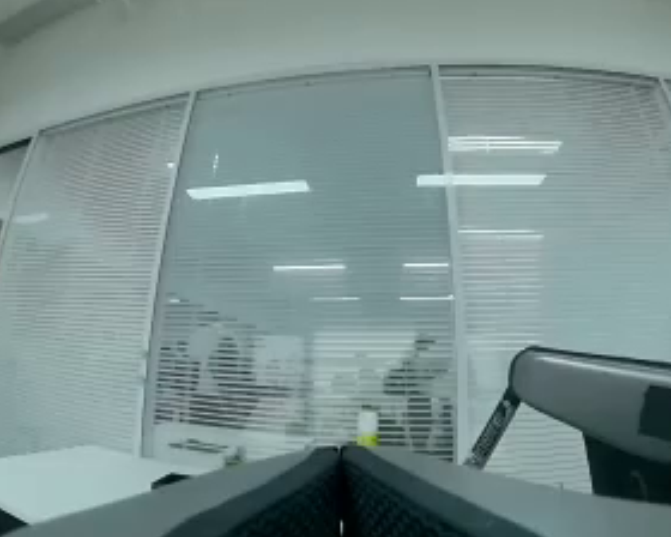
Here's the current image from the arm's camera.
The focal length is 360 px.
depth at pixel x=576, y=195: 4 feet
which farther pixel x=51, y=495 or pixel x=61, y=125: pixel x=61, y=125
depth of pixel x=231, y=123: 5 feet
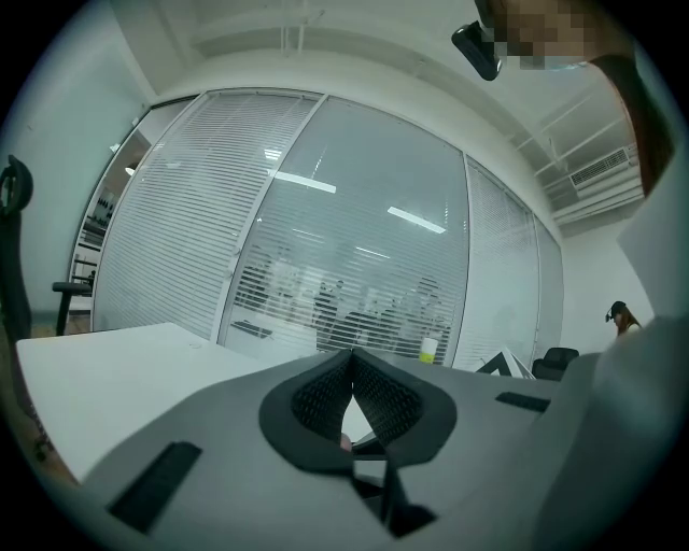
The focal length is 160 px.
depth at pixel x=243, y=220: 2 feet
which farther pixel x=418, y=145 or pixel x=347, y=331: pixel x=418, y=145
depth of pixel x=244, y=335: 2 feet
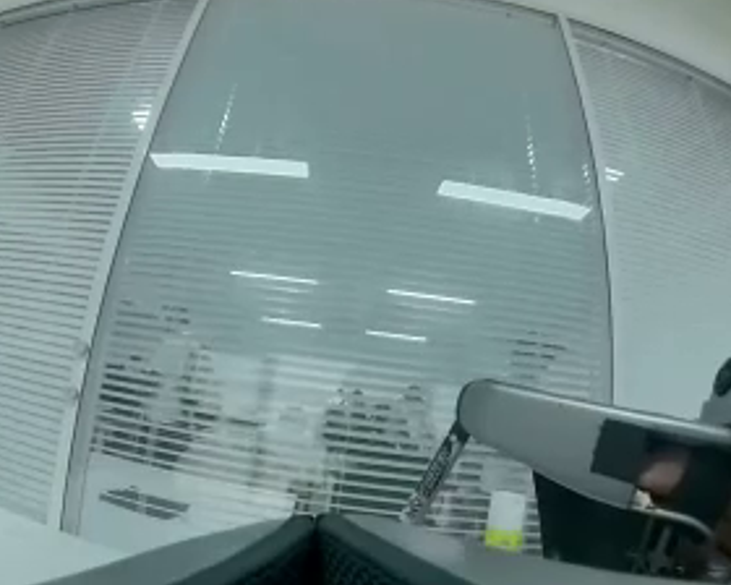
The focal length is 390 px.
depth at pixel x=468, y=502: 2 feet
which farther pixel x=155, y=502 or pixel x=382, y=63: pixel x=382, y=63
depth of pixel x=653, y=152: 3 feet
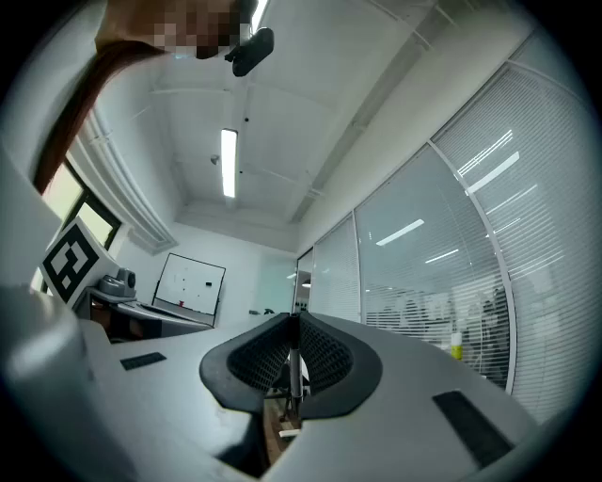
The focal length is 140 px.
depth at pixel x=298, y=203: 10 feet
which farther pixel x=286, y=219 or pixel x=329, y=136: pixel x=286, y=219
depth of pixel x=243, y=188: 9 feet
